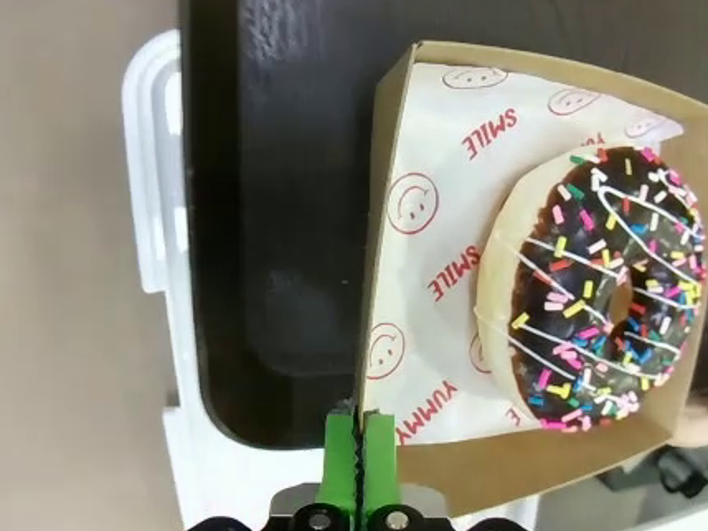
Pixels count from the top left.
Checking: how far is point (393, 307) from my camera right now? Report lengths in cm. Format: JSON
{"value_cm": 18.1}
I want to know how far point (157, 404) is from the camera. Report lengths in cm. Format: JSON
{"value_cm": 46.4}
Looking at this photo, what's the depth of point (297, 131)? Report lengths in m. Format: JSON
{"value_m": 0.214}
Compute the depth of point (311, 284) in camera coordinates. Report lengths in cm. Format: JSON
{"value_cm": 23.3}
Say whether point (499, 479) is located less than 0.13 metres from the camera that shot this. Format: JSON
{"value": false}
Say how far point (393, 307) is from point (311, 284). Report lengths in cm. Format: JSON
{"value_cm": 6.0}
